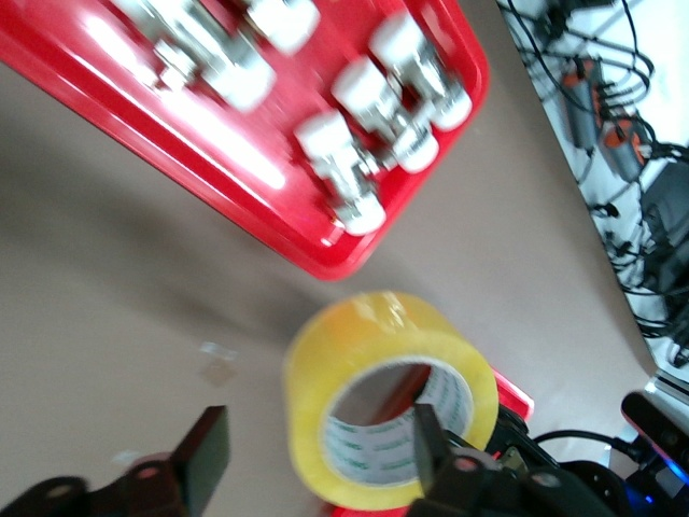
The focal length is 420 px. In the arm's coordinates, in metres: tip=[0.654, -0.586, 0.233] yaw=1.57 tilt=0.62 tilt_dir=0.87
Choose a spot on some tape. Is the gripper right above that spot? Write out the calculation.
Tape: pixel (357, 349)
Going straight down, the gripper lands at: (199, 227)
Error right in the image ≈ 0.058 m
Error up in the image ≈ -0.036 m
Image right, in the arm's axes = (cos(yaw), sin(yaw)) = (cos(1.57), sin(1.57)) = (0.001, 1.000)
Image up, in the arm's axes = (-sin(yaw), cos(yaw)) = (-1.000, 0.001)
Move = error right × image right + error up × image up = 0.058 × (0.001, 1.000) + (-0.036) × (-1.000, 0.001) = (0.036, 0.058) m
New position = tip + move = (0.654, -0.586) + (0.036, 0.058) = (0.690, -0.528) m
Length of the move = √(0.036² + 0.058²) = 0.068 m
Lined up (within 0.02 m)? 0.068 ≥ 0.02, so no
